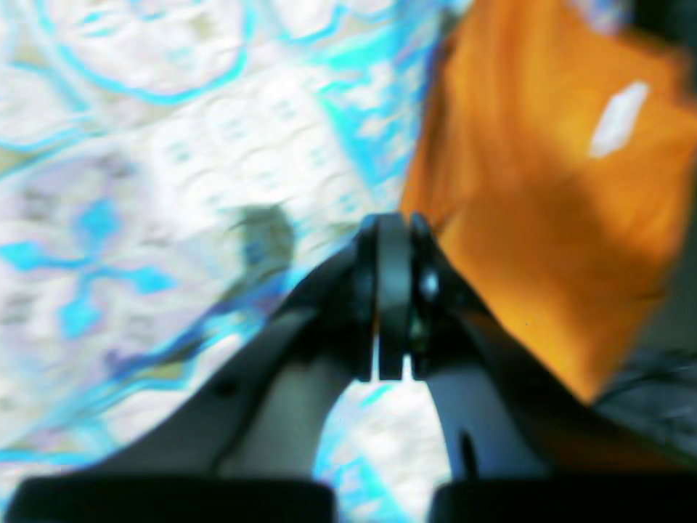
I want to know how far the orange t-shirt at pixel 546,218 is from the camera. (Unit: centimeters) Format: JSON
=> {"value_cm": 21.3}
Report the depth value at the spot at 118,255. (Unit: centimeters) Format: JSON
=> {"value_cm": 18.8}
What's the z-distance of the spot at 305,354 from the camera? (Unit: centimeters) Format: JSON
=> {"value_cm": 7.8}
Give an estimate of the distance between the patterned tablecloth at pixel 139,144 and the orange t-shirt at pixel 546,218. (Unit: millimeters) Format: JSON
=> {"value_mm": 208}
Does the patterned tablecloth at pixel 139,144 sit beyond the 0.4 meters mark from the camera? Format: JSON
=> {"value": false}
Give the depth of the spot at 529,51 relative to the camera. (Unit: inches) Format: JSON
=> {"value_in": 7.9}
